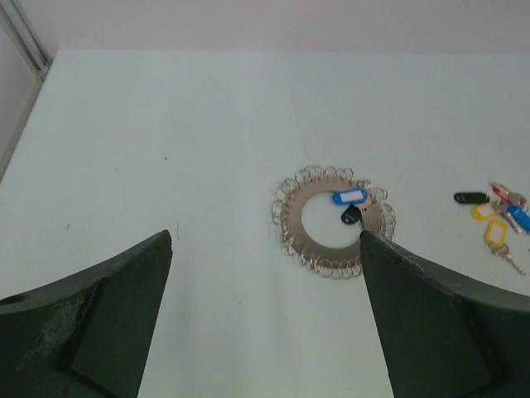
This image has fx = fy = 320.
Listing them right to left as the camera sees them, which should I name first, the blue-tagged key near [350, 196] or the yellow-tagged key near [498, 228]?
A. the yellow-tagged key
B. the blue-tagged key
A.

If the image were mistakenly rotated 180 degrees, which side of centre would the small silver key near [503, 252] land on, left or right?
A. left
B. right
A.

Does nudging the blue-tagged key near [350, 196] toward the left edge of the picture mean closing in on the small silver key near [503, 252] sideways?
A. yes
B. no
B.

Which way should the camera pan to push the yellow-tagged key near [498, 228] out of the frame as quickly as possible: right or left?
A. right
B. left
B.

